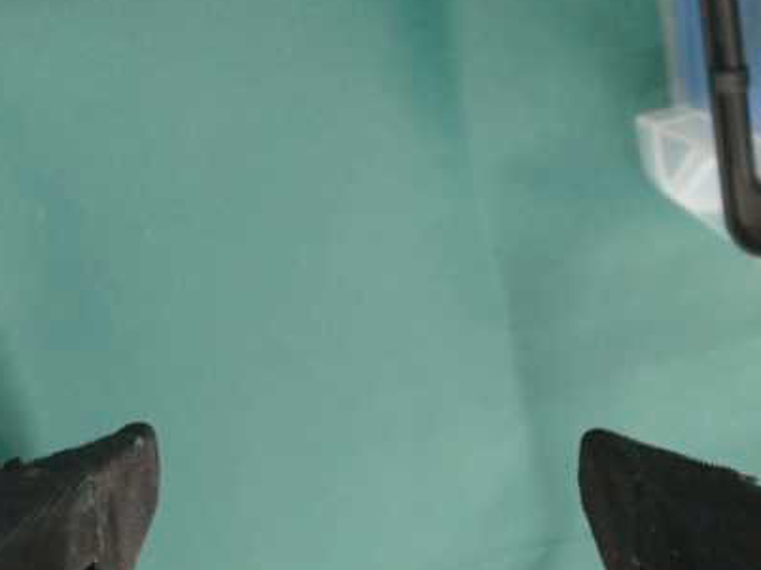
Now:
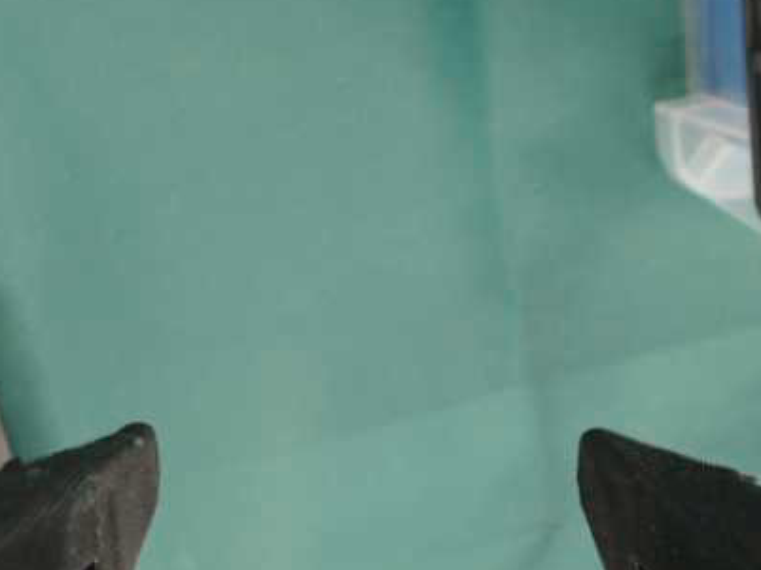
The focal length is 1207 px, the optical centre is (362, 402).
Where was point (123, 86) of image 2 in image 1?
[94, 121]
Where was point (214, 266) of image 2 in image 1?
[195, 294]
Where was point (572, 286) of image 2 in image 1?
[560, 301]
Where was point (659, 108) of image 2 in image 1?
[641, 120]
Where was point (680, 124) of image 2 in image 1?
[661, 137]
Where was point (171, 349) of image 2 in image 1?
[156, 378]
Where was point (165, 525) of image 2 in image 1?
[160, 550]
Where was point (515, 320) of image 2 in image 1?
[503, 337]
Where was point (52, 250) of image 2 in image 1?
[32, 286]
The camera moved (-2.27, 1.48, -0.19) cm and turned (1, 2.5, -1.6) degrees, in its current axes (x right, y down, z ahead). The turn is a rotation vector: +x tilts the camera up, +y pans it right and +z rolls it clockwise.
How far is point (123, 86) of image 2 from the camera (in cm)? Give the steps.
Match in image 1: (94, 121)
Lens distortion: small
Without the rotation = (94, 121) rotated by (-1, -2.5, 1.6) degrees = (47, 132)
Shift in x = 47 - 123 = -76 px
Pixels from centre = 47 - 362 = -315 px
Depth = (focal length · move right - pixels from centre · move ahead) / shift = (1207 · (-2.27) - (-315) · (-0.19)) / (-76) = (-2739.89 - 59.85) / (-76) = -2799.74 / (-76) = 36.8 cm
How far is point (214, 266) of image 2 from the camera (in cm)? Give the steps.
Match in image 1: (195, 294)
Lens distortion: small
Without the rotation = (195, 294) rotated by (-1, -2.5, 1.6) degrees = (144, 309)
Shift in x = 144 - 214 = -70 px
Pixels from centre = 144 - 362 = -218 px
Depth = (focal length · move right - pixels from centre · move ahead) / shift = (1207 · (-2.27) - (-218) · (-0.19)) / (-70) = (-2739.89 - 41.42) / (-70) = -2781.31 / (-70) = 39.7 cm
